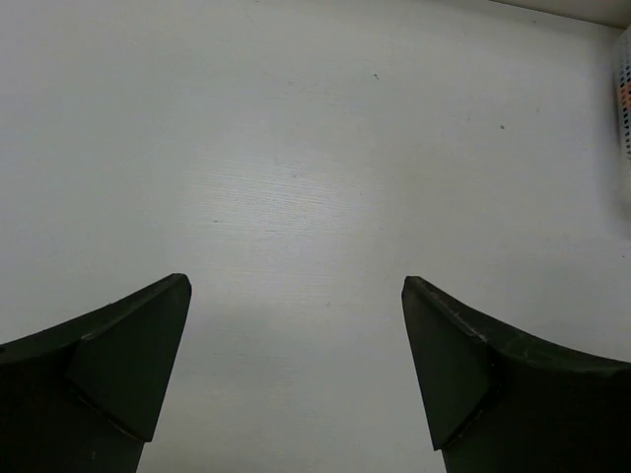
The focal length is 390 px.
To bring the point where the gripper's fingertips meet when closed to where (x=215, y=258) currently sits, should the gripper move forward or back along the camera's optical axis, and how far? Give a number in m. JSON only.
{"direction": "forward", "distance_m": 0.317}

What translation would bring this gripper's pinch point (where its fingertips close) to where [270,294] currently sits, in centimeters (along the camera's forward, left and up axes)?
(32.2, 4.3, -4.9)

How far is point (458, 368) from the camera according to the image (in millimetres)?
94

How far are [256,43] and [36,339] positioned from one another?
0.533 meters

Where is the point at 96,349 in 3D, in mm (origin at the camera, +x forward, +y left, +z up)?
(87, 49, -25)

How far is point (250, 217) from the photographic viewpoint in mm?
483

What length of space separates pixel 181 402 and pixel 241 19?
504 millimetres

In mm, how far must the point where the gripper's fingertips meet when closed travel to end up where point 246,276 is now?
329

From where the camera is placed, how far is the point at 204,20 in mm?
522

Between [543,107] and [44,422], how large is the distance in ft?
2.361

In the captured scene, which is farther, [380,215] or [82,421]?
[380,215]

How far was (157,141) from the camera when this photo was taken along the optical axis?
47.7 cm

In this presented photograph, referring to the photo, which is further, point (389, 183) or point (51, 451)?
point (389, 183)

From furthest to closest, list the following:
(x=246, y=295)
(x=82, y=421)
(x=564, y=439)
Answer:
(x=246, y=295), (x=82, y=421), (x=564, y=439)

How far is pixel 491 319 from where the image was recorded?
98mm

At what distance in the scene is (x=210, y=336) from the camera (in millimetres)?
450

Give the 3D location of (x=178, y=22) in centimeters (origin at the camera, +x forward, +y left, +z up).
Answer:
(51.5, 17.7, 29.5)

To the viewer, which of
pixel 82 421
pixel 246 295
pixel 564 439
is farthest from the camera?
pixel 246 295

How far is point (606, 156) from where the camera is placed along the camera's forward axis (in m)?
0.609

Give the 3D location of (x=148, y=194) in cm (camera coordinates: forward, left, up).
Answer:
(46.3, 19.5, 5.6)

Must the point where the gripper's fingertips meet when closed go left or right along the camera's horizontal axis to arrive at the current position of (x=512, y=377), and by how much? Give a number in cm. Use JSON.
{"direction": "right", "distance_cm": 4.2}

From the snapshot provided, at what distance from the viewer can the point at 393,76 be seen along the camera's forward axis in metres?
0.561

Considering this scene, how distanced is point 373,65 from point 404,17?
0.348 ft

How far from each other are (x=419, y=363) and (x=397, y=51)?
0.556m

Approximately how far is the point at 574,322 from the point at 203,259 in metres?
0.521

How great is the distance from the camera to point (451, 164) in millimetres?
552

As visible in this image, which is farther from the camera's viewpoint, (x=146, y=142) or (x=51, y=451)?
(x=146, y=142)
